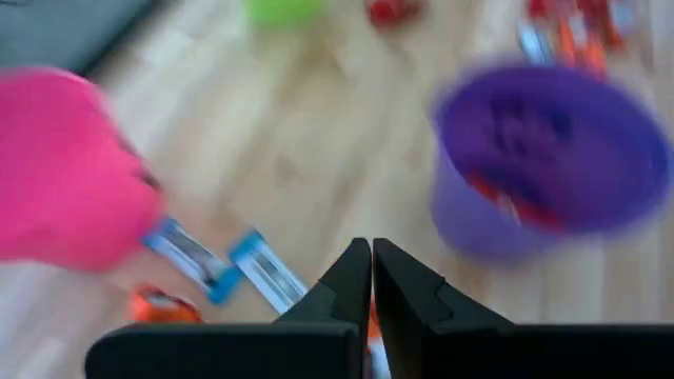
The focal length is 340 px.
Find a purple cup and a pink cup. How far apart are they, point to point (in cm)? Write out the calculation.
Purple cup: at (541, 130), depth: about 29.1 cm
Pink cup: at (80, 194), depth: about 22.1 cm
Difference in the image plane: about 34.8 cm
Depth difference = 29.1 - 22.1 = 7.0 cm
Distance = sqrt(difference in the image plane^2 + depth difference^2) = sqrt(34.8^2 + 7.0^2) = 35.5 cm
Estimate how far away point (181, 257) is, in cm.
29.7
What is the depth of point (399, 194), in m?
0.331
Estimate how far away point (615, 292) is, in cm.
28.0
